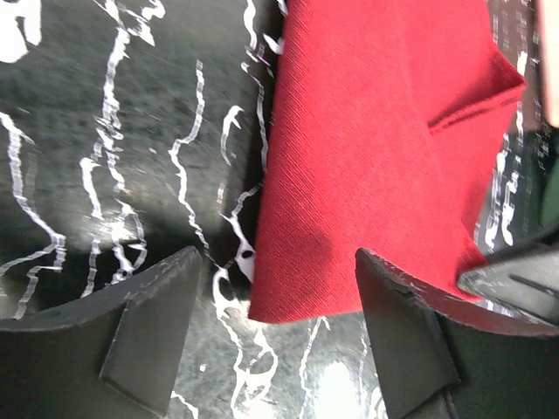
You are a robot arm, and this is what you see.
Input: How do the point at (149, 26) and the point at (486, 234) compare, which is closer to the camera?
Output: The point at (149, 26)
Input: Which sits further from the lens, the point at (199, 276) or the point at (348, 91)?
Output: The point at (348, 91)
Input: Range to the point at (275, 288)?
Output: 0.16 metres
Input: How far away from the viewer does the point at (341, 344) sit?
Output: 0.22 metres
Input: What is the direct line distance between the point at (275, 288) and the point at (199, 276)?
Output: 0.04 metres
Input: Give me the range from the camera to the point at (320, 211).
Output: 0.17 metres
